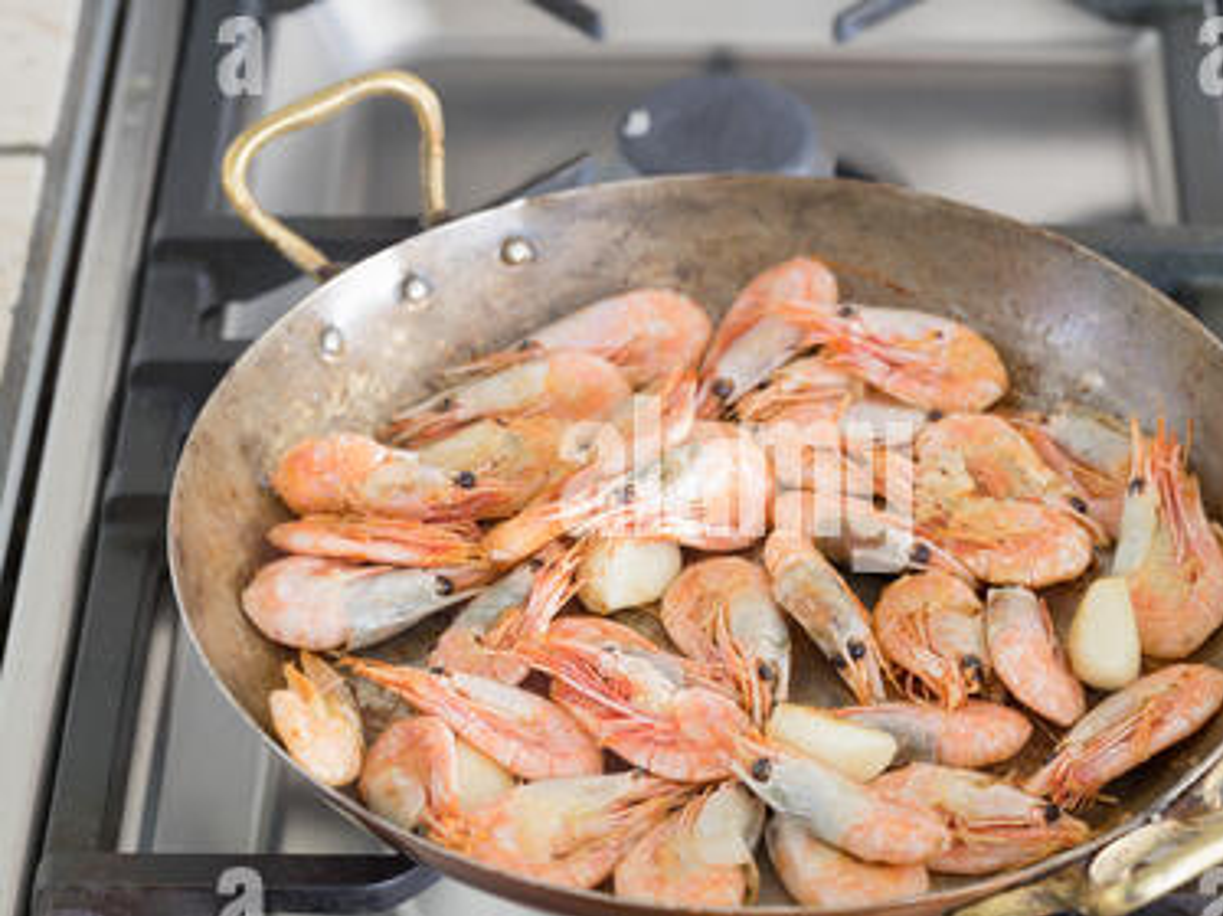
(1) Estimate the distance between the camera and the shrimp located at (655, 502).
Options: 682 mm | 241 mm | 482 mm | 341 mm
Solution: 682 mm
(2) Along the viewing direction, how far away is the pan handle located at (1152, 858)?
Options: 604 mm | 1136 mm
Solution: 604 mm
(3) Straight-line distance, the pan handle located at (1152, 858) to the shrimp located at (655, 502)?
Options: 68 mm | 157 mm | 45 mm | 103 mm
Solution: 157 mm
